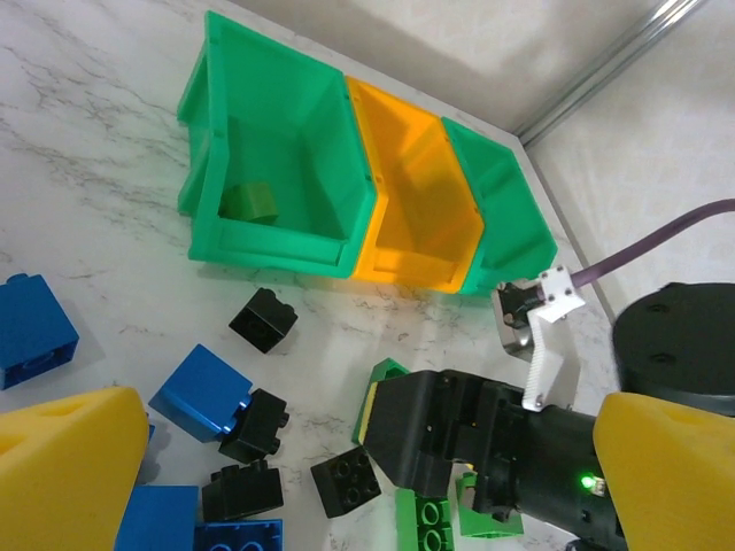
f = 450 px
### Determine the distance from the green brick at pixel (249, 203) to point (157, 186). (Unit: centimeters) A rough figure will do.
7 cm

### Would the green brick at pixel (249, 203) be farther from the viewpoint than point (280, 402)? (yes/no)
Yes

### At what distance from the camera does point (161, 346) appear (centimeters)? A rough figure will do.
27 cm

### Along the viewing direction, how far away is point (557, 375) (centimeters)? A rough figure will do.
23 cm

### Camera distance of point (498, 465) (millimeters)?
205 mm

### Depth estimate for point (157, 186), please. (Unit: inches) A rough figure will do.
13 in

